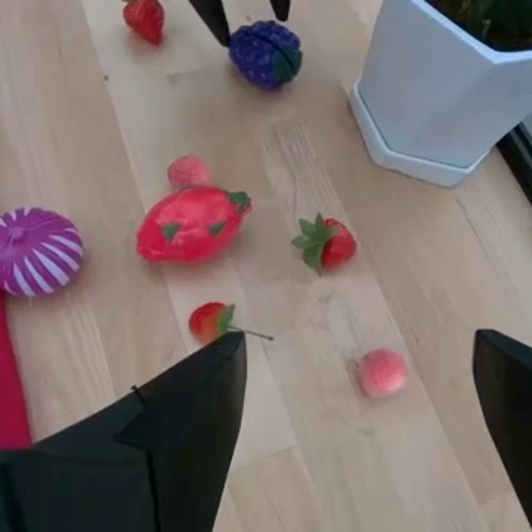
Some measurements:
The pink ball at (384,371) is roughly 3 cm across.
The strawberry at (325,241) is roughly 3 cm across.
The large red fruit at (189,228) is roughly 6 cm across.
